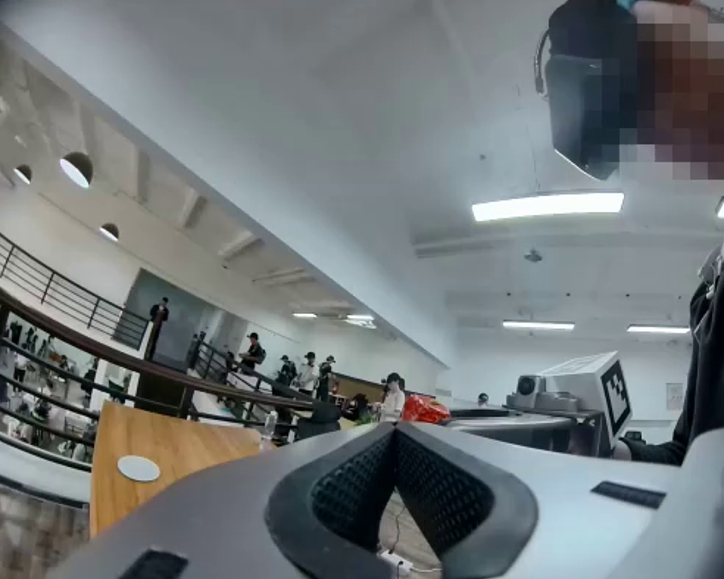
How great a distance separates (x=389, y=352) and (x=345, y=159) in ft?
13.86

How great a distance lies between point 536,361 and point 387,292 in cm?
332.4

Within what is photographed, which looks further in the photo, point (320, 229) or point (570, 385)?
point (320, 229)

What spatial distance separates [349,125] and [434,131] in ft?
2.68

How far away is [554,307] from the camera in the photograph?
9.627 ft

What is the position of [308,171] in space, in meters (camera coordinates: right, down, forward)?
(-0.466, -0.992, 1.816)

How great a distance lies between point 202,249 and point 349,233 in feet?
16.33

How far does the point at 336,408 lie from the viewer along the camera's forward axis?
5.359ft

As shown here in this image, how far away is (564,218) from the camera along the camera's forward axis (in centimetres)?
179.4

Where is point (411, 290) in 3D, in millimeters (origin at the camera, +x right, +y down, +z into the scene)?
(666, 14, 2989)

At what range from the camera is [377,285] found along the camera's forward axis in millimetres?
2424

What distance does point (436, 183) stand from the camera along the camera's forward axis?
7.245ft

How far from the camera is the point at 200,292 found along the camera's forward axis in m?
5.15

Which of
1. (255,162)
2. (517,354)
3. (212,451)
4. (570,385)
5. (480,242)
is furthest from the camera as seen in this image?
(517,354)

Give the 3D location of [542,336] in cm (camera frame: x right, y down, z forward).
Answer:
(352.4, 85.5, 346.3)

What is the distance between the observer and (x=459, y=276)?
3309 mm

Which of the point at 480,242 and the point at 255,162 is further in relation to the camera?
the point at 480,242

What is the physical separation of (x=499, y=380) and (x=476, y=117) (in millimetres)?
4152

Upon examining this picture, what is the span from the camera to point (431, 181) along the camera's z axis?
7.267ft

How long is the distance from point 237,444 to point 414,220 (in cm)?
279.4

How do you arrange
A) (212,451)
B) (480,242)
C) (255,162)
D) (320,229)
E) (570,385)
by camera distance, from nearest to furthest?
(570,385) → (212,451) → (255,162) → (320,229) → (480,242)

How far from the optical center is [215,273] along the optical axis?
5.46 m
